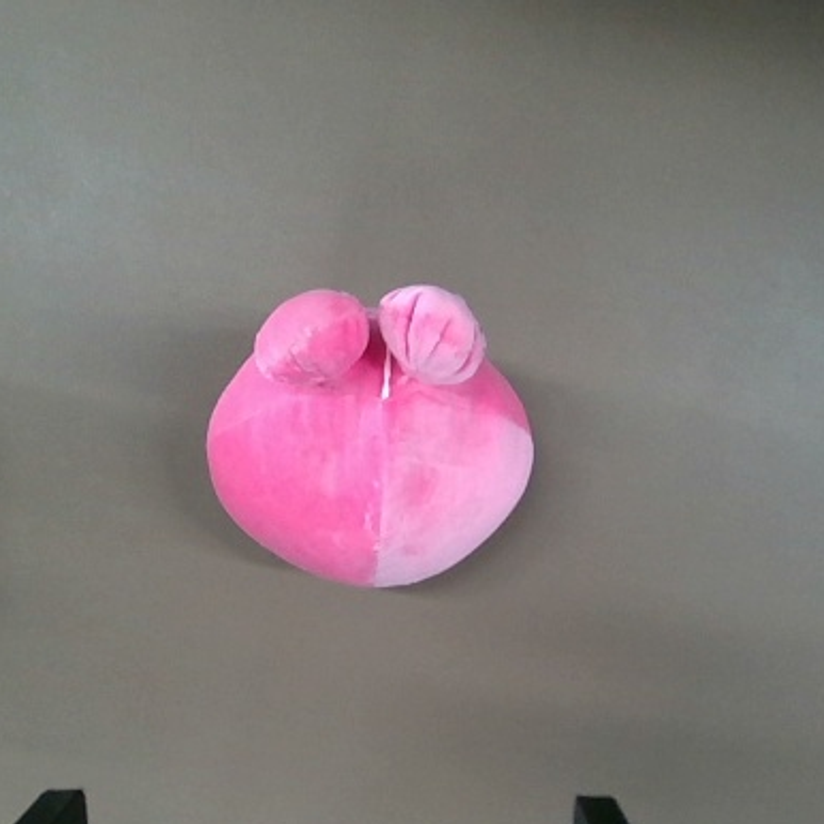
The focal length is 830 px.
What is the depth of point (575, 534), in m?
0.571
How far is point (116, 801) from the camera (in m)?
0.596
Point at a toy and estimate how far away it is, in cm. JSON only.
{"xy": [372, 449], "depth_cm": 42.3}
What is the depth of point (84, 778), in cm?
59.3
